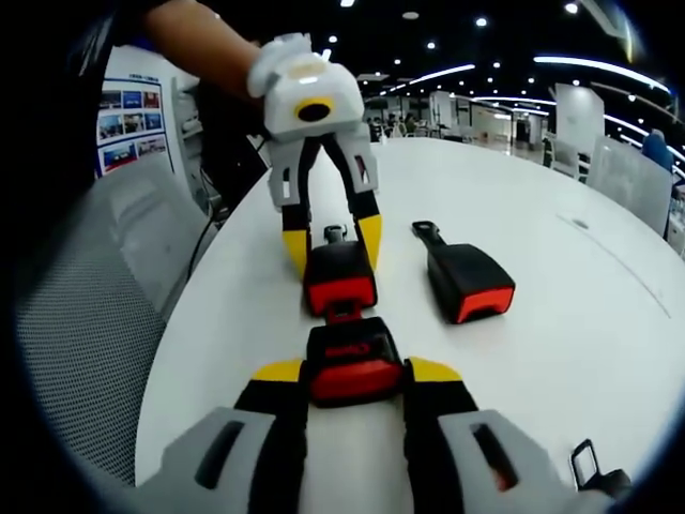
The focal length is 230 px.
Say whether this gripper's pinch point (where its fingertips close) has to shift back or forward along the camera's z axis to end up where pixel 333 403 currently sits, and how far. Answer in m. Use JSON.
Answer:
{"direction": "back", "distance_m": 0.022}

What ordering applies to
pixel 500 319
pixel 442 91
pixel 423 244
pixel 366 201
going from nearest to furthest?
pixel 500 319 → pixel 366 201 → pixel 423 244 → pixel 442 91

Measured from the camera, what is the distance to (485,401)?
0.09m

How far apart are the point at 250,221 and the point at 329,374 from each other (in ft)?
1.05

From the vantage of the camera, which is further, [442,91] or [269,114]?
[442,91]

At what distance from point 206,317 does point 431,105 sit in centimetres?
685.6

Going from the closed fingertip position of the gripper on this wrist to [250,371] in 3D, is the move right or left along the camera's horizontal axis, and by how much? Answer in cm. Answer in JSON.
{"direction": "left", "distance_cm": 7.0}

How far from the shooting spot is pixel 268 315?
0.561 ft

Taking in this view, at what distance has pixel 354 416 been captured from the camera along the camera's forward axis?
4.00 inches

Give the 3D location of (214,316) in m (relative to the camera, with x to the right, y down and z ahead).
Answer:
(-0.122, 0.048, 0.173)

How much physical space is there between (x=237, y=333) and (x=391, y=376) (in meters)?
0.12

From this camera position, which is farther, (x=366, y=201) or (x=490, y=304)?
(x=366, y=201)

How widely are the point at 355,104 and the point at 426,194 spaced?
0.898ft

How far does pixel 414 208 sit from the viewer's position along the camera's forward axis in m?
0.32

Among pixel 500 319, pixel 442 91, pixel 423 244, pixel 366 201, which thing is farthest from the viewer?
pixel 442 91

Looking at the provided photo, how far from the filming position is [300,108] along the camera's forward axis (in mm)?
116

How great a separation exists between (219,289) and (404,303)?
0.589ft

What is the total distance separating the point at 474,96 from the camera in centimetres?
427.9

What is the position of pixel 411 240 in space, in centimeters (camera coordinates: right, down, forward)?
(6.7, -2.4, 24.1)

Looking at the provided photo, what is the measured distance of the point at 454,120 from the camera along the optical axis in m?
4.82

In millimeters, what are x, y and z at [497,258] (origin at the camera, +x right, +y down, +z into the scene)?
(150, -4, 196)

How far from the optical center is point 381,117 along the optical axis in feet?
17.17

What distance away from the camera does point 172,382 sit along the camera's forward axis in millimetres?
114

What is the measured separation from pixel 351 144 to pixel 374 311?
0.450 ft

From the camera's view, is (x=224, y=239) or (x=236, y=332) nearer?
(x=236, y=332)

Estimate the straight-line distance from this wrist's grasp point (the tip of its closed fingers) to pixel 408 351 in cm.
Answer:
3.4

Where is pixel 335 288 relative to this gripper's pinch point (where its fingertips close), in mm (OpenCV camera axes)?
(-14, -45, 24)
